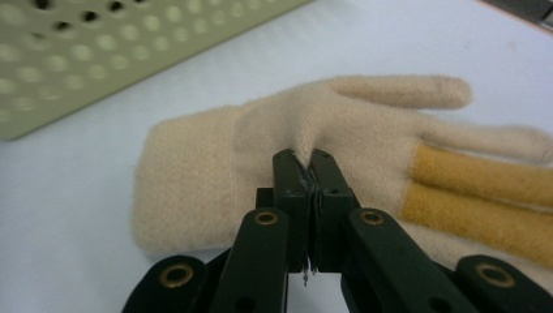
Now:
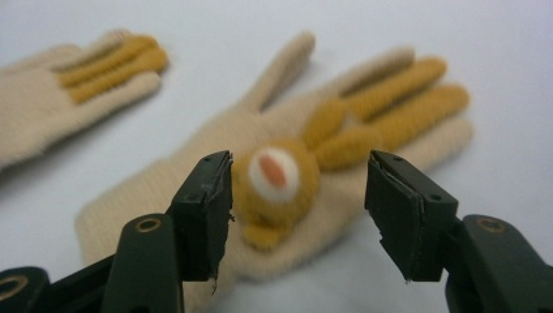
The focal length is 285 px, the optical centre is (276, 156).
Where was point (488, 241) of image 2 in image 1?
on the gripper
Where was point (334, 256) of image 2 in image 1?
out of view
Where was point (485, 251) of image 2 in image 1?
on the gripper
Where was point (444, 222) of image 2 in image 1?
on the gripper
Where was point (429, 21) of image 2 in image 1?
out of view
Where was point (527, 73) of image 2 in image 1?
out of view
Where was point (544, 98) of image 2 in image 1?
out of view
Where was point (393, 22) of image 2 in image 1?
out of view
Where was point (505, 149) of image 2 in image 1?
out of view
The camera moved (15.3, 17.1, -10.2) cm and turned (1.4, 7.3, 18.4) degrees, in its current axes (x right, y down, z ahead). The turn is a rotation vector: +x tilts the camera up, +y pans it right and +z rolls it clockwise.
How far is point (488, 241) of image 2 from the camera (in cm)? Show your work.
Match in image 1: it moves with the camera, so can't triangulate
Estimated depth ≈ 5.9 cm
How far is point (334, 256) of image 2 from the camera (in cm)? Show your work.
Match in image 1: out of view, so can't triangulate
Estimated depth ≈ 13.1 cm
